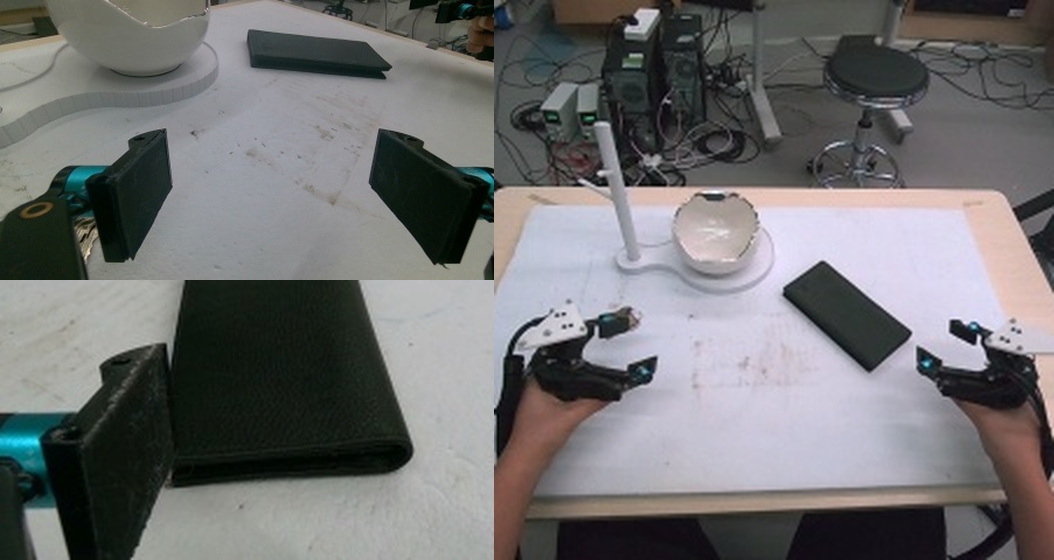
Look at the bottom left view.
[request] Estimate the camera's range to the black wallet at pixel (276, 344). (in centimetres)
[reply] The depth is 21.8 cm.
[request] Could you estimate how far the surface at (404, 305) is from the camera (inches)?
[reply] 10.3 in or so.
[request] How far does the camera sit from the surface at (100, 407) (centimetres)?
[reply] 8.9 cm from the camera.
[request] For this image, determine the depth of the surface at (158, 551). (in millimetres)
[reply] 168 mm, roughly.
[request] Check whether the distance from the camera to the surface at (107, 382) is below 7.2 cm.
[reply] No.
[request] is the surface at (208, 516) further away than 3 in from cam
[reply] Yes.
